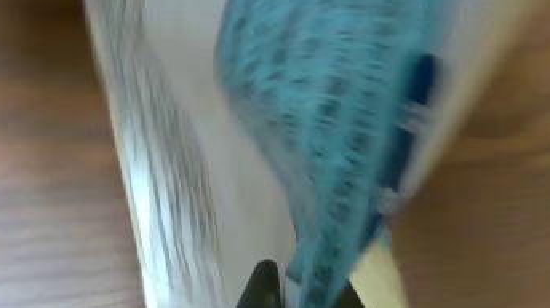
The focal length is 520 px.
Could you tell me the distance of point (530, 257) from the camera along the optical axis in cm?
26.3

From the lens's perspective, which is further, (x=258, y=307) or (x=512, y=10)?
(x=512, y=10)

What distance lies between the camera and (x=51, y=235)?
0.519ft

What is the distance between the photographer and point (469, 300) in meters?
0.24

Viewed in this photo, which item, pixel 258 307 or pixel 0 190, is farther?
pixel 0 190

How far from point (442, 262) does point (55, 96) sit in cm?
17.4

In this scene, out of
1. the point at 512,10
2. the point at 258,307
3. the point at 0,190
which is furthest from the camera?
the point at 512,10

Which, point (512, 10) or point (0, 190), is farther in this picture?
point (512, 10)

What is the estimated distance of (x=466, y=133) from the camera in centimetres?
23.3

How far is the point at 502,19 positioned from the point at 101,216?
194 mm

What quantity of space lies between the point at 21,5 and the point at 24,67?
0.02 m

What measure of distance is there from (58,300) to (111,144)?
0.05m

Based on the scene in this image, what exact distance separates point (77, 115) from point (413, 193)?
138 millimetres

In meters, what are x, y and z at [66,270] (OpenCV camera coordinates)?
(-0.063, 0.035, 0.161)

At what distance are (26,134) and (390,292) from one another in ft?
0.51

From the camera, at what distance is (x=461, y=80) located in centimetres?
22.8

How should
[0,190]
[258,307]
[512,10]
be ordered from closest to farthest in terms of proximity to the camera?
[258,307] < [0,190] < [512,10]

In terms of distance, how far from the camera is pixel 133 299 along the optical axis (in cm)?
17.2

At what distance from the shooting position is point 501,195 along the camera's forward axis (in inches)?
9.75

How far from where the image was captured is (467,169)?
236 millimetres

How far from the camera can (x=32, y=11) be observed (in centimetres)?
14.7

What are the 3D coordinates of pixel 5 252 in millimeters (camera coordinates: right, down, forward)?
(-78, 28, 153)

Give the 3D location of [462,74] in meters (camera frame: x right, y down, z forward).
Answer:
(0.084, -0.036, 0.228)
